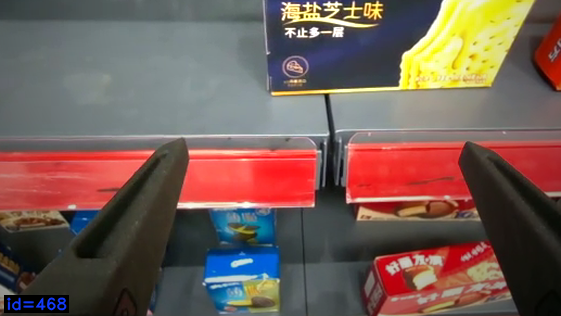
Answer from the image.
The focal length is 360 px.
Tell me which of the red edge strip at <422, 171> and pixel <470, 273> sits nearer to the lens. The red edge strip at <422, 171>
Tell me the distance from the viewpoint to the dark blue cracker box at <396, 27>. 8.3 in
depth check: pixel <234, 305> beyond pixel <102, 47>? Yep
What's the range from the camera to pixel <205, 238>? 23.6 in
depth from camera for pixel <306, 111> 9.2 in
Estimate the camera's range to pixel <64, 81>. 10.4 in
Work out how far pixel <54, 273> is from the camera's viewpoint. 2.9 in
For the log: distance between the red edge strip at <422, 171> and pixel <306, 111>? 3.3 in
